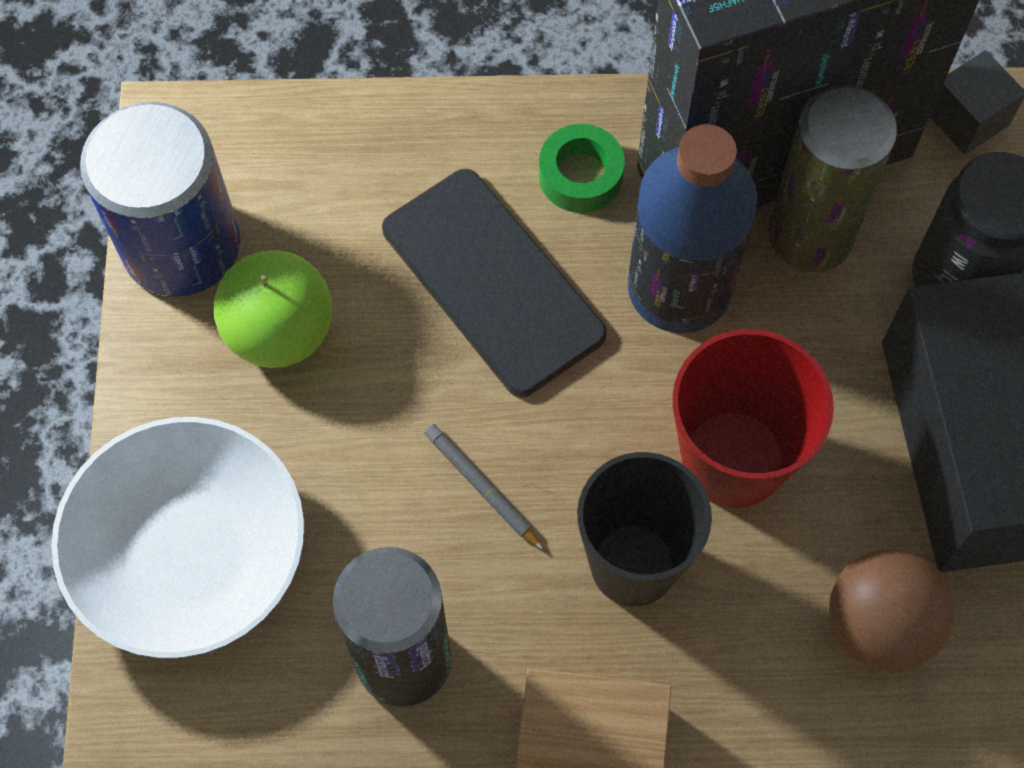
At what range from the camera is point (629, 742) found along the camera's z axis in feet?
2.846

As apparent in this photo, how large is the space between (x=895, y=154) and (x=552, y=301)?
23.7cm

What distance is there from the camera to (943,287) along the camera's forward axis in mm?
938

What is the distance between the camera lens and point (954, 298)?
93.6 centimetres

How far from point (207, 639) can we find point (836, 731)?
0.349 m

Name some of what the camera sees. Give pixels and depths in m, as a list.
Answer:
- pen (481, 484): 0.967 m
- jar (976, 224): 0.921 m

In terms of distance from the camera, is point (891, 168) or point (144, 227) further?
point (891, 168)

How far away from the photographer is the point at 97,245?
206.3 cm

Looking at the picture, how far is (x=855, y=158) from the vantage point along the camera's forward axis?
2.971ft

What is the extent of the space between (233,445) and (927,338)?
1.296ft

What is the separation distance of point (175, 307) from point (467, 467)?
0.209 m

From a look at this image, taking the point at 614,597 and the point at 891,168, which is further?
the point at 891,168

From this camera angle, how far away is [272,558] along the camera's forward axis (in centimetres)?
94.6

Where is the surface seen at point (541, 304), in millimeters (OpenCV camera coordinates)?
(18, -48, 1012)

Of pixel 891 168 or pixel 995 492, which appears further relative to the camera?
pixel 891 168

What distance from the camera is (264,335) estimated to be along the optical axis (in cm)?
95.5

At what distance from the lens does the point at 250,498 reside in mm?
964

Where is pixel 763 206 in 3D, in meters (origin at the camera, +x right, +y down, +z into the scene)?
(0.157, -0.111, 1.046)
